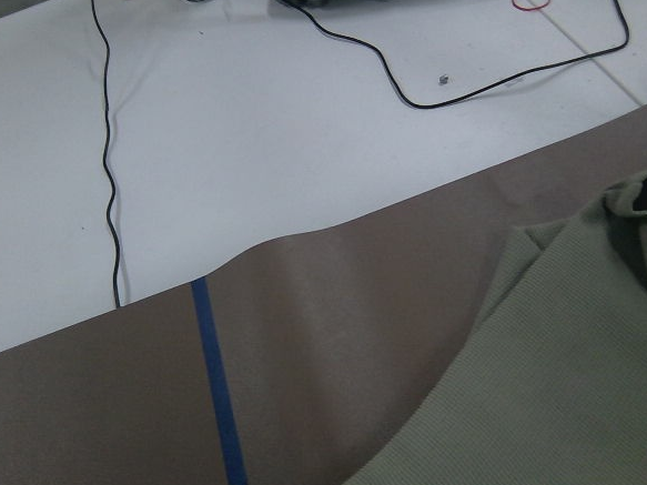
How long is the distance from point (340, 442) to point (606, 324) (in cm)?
15.1

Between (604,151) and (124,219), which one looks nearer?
(604,151)

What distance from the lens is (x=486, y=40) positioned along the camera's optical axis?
56.6cm

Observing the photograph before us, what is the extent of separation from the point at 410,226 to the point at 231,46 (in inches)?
17.12

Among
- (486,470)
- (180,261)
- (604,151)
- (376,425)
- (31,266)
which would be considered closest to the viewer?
(486,470)

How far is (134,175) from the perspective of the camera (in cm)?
54.8

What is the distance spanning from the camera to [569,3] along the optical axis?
57.3 cm

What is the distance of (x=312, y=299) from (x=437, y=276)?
0.075 meters

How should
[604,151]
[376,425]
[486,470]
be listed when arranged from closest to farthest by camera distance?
[486,470] < [376,425] < [604,151]

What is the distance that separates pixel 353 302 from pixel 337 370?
0.135ft

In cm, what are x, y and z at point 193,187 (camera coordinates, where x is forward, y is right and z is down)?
(52.4, -13.2, -5.6)

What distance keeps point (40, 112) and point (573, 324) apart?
645 millimetres

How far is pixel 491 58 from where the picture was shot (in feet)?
1.803

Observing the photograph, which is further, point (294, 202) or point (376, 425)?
point (294, 202)

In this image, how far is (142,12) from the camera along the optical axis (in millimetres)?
729

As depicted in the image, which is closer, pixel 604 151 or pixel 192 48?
pixel 604 151

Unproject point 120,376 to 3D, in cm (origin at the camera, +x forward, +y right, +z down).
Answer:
(30.5, -12.0, 7.9)

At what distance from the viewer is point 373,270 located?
1.023ft

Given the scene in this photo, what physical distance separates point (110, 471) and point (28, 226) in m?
0.354

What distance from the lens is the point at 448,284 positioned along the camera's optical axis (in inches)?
11.74

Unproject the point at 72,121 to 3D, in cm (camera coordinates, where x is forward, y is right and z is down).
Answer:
(62.1, -30.3, -14.6)

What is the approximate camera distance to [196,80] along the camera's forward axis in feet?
2.031

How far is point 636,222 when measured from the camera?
0.916 feet
